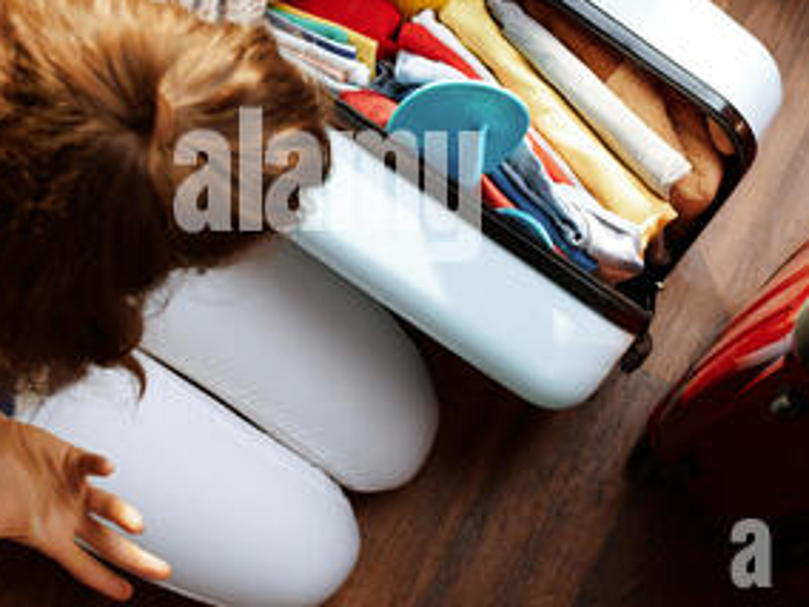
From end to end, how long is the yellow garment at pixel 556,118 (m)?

0.26

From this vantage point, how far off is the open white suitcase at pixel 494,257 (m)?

1.18

